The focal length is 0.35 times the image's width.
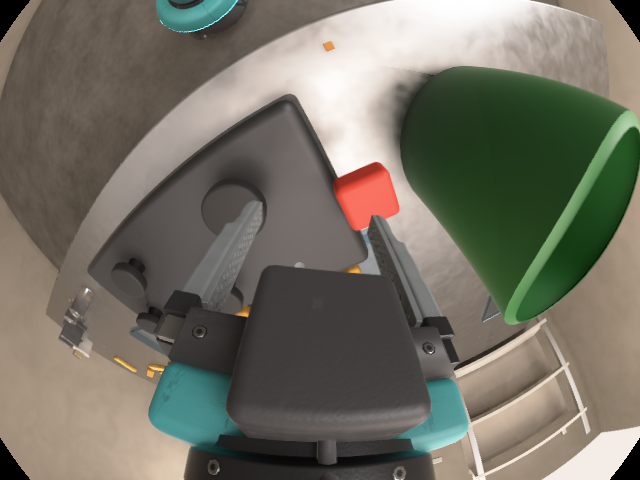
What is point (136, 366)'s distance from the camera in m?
1.207

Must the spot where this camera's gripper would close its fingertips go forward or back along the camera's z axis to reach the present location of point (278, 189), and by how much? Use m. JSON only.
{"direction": "forward", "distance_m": 0.084}

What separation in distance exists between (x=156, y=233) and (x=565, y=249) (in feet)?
2.398

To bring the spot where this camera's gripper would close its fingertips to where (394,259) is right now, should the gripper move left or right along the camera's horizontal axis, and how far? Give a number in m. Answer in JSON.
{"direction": "right", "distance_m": 0.043}

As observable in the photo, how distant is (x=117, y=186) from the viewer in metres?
0.376

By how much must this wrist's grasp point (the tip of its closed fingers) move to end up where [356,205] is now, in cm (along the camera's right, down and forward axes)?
(4.0, -1.9, 6.0)

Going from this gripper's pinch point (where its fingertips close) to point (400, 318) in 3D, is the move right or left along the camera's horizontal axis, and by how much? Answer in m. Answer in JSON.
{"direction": "right", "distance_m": 0.019}

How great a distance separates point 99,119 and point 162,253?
1541 millimetres

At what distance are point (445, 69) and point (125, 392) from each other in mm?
4177

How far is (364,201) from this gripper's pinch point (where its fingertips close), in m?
0.079

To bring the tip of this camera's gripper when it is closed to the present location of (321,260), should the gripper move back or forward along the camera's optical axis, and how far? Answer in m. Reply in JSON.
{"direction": "forward", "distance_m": 0.162}

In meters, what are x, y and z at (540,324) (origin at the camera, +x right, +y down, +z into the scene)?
(1.979, 0.759, 1.240)

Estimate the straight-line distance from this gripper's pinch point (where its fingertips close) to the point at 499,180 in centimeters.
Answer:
18.7

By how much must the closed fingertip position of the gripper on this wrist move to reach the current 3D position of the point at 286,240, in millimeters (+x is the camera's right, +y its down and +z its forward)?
(-42, 17, 132)

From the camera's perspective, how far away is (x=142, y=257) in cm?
29.3

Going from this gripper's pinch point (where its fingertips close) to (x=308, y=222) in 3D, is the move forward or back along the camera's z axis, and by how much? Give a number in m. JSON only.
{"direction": "forward", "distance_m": 0.117}

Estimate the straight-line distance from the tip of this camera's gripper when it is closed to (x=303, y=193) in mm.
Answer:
99

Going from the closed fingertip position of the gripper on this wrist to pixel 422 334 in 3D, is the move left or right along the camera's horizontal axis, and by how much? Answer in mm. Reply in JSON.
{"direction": "right", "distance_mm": 35}

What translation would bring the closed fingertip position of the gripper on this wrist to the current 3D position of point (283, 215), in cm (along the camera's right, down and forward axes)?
(-4.2, -1.3, 10.7)

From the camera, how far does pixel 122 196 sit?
0.395 m
